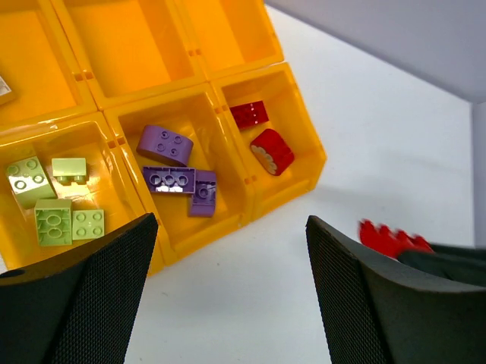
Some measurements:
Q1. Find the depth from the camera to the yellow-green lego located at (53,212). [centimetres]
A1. 30.3 centimetres.

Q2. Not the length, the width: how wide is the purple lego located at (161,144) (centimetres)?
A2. 3.9 centimetres

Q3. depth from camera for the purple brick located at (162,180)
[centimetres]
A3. About 35.9 centimetres.

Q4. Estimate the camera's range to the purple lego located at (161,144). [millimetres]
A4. I'd say 344 millimetres.

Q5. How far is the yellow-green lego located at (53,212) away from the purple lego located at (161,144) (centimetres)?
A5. That's roughly 13.2 centimetres.

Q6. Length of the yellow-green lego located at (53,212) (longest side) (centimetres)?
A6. close to 5.1 centimetres

